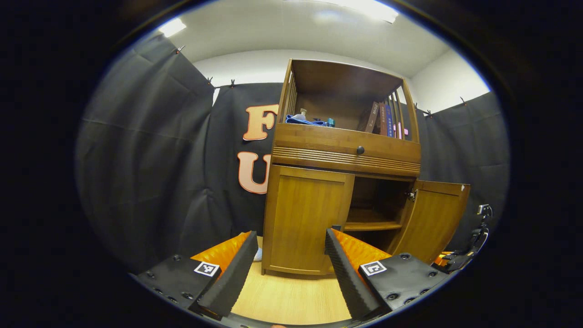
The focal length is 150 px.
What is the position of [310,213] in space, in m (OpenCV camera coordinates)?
(0.066, 0.181, 0.469)

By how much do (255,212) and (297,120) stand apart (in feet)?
2.544

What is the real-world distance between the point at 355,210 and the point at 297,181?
0.455 meters

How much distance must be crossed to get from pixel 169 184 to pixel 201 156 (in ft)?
1.135

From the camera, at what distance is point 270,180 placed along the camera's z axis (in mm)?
477

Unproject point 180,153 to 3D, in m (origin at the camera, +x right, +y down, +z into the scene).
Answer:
(-0.714, -0.093, 0.733)

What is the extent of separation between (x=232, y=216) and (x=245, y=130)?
2.482 ft

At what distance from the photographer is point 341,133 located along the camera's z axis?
1.496 feet

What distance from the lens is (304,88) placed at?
0.789 m

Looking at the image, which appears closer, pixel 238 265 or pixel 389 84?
pixel 238 265

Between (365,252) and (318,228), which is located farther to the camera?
(318,228)

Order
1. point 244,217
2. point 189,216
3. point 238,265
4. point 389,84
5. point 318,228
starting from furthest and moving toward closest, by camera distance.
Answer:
point 244,217, point 189,216, point 389,84, point 318,228, point 238,265

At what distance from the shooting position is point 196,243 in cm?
77.8

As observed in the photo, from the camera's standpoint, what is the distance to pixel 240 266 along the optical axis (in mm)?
85

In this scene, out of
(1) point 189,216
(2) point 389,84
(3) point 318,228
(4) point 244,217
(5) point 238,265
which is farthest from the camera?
(4) point 244,217

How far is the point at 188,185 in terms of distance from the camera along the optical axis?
2.656 feet

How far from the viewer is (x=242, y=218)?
1.002 metres

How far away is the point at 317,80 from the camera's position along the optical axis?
2.261 ft

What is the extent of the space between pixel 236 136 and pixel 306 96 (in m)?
0.597

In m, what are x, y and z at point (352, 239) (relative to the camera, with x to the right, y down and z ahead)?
(0.059, 0.081, 0.116)

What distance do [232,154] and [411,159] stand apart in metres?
1.079

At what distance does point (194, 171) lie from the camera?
2.822 ft
